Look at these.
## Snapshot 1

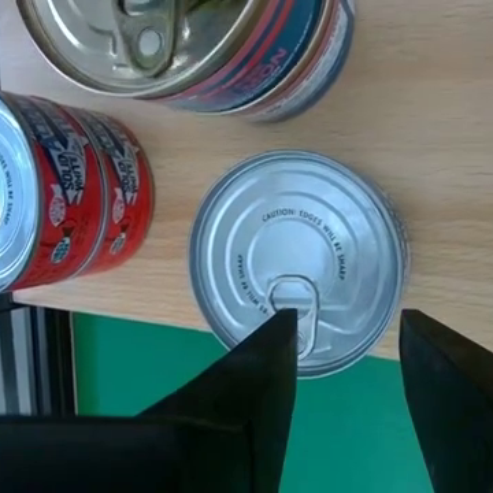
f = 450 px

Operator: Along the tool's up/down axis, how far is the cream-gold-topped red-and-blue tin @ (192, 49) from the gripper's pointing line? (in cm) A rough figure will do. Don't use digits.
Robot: seven centimetres up
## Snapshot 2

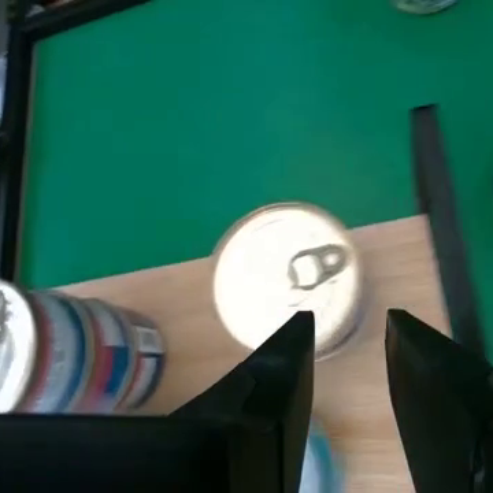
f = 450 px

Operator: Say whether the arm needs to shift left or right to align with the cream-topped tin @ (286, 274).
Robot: left
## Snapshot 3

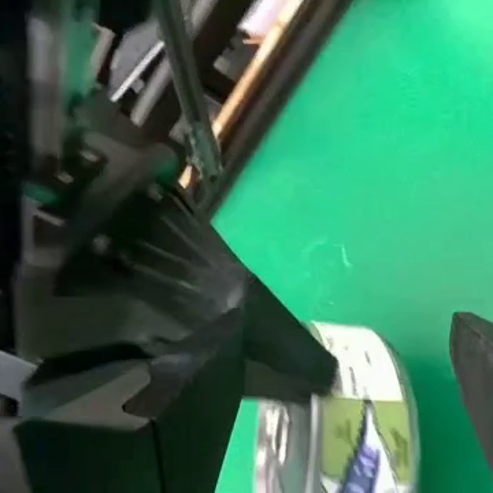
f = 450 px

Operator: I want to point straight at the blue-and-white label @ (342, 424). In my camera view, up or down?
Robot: down
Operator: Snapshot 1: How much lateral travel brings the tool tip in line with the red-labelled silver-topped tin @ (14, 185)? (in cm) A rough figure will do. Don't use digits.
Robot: twelve centimetres left
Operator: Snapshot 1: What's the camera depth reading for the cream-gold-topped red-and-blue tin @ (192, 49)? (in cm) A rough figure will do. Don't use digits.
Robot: eleven centimetres
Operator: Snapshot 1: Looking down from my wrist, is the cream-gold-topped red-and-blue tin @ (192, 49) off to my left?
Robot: yes
